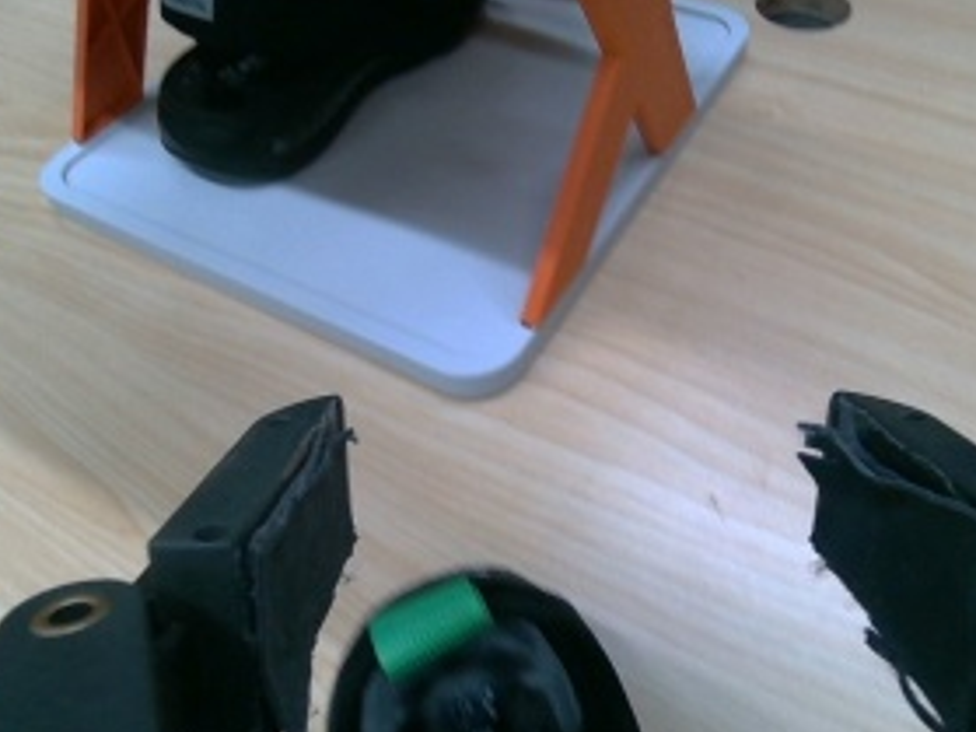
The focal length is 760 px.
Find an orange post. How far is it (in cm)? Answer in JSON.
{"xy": [117, 12], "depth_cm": 32.9}
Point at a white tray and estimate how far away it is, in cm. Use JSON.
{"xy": [379, 250], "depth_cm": 29.7}
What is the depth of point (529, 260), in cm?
28.9
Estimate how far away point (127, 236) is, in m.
0.312
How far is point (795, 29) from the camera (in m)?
0.386
